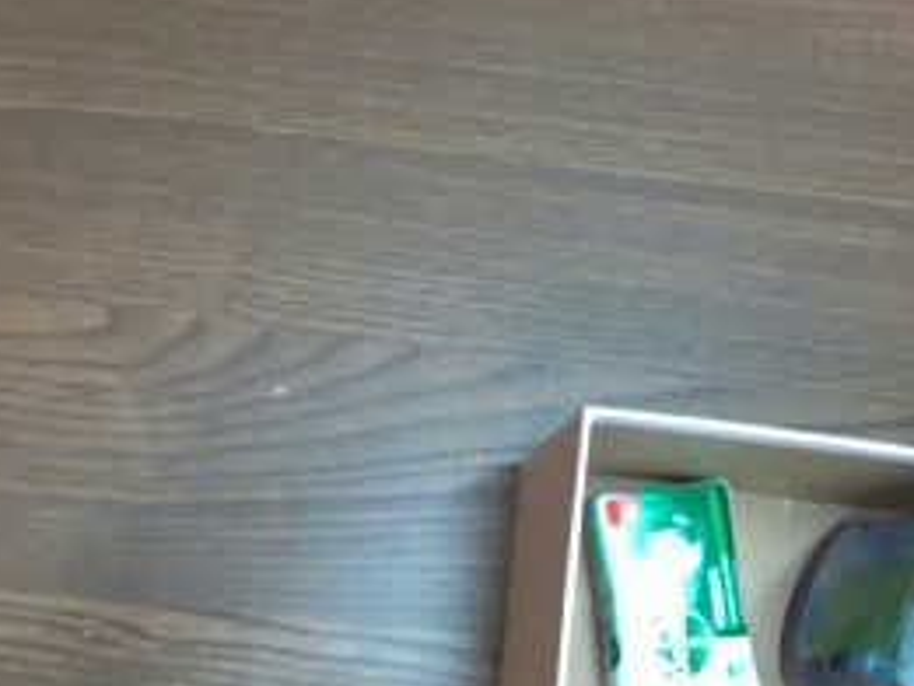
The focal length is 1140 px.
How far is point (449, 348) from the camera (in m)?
0.48
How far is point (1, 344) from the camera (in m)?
0.47
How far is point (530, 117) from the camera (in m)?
0.51
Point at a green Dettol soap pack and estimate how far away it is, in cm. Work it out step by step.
Location: (663, 547)
Edges: (599, 624), (741, 606)
Size in the image = √((741 - 599)² + (624 - 606)²) = 143 px
True size ≈ 5.6 cm
Depth = focal length × true size / size in the image = 1140 × 5.6 / 143 = 44.6 cm
